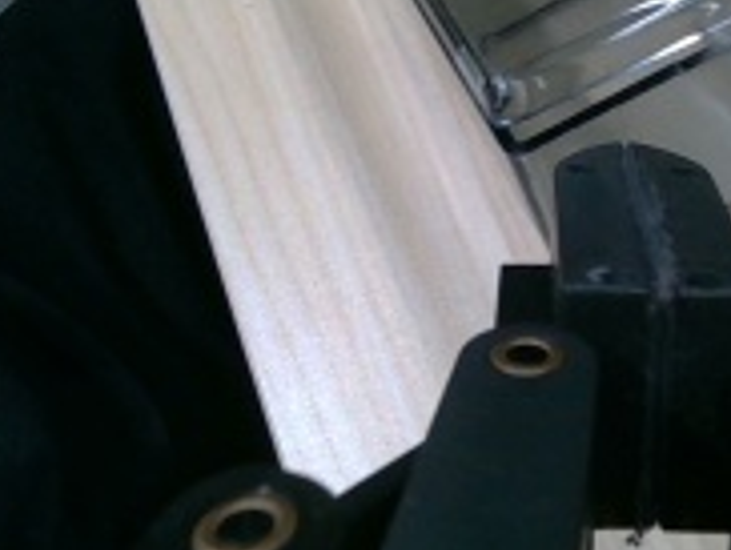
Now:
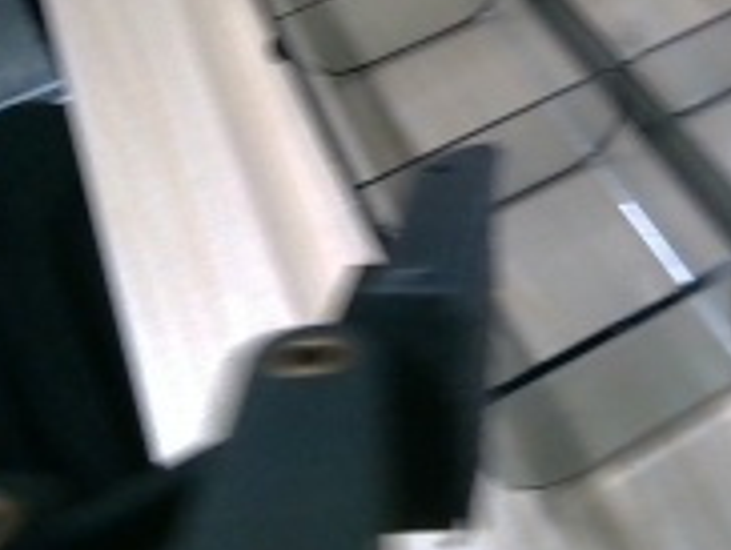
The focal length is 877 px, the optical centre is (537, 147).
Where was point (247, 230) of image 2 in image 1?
[298, 48]
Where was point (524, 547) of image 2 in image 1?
hidden
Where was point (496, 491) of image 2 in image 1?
hidden
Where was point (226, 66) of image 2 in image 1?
out of view
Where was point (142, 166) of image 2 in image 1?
out of view
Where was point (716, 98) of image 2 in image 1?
out of view
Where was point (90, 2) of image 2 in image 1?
out of view
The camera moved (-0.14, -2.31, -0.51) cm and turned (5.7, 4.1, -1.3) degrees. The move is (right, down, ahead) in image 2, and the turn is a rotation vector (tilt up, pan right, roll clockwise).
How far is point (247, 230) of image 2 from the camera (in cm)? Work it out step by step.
In image 1: (298, 48)
Lens distortion: small
With the camera's turn undone = (298, 48) rotated by (-5.7, -4.1, 1.3) degrees = (232, 128)
Shift in y = 128 − 230 = -102 px
Pixels from centre = 128 − 147 = -19 px
Depth = (focal length × move down − pixels from centre × move ahead) / shift = (877 × (-2.31) − (-19) × (-0.51)) / (-102) = (-2025.87 − 9.69) / (-102) = -2035.56 / (-102) = 20.0 cm
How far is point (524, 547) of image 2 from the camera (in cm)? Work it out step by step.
In image 1: hidden, so can't triangulate
Depth ≈ 14.7 cm
